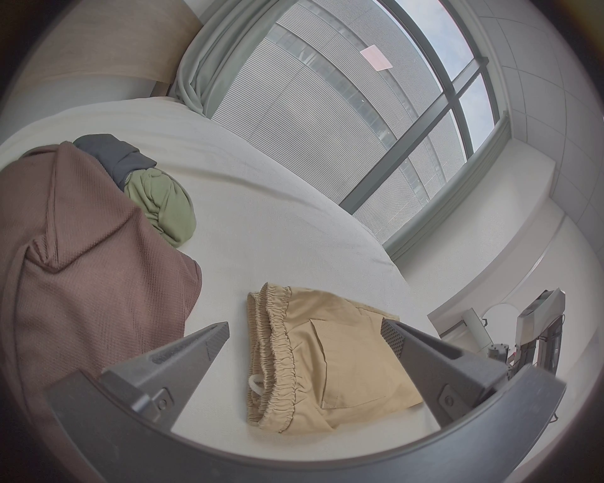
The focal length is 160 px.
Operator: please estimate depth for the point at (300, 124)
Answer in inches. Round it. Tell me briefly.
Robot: The point at (300, 124) is at a depth of 39 in.
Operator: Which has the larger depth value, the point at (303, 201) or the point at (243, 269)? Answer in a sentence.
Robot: From the camera's viewpoint, the farther of the point at (303, 201) and the point at (243, 269) is the point at (303, 201).
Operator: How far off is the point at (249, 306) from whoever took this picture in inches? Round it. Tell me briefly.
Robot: The depth at the point at (249, 306) is 7 in.
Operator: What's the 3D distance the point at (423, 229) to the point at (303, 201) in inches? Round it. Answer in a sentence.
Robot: A string stretched from the point at (423, 229) to the point at (303, 201) would measure 68 in.
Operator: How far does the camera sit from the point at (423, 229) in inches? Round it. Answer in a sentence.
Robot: The image puts the point at (423, 229) at a depth of 65 in.
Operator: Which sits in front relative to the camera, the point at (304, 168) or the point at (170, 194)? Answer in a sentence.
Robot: Comparing the point at (304, 168) with the point at (170, 194), the nearer to the camera is the point at (170, 194).
